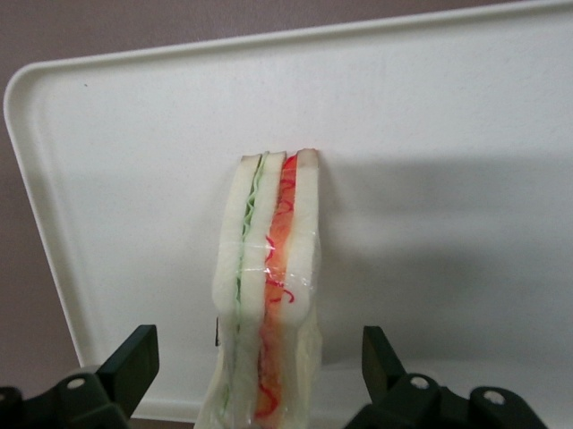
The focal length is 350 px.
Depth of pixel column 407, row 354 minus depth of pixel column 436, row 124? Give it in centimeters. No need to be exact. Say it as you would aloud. Four centimetres
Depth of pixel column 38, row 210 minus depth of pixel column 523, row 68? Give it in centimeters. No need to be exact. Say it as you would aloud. Six centimetres
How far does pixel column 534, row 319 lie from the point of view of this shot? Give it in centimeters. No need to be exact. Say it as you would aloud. Twenty-one centimetres
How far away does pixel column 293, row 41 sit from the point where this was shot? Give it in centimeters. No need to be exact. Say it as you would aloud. Nineteen centimetres
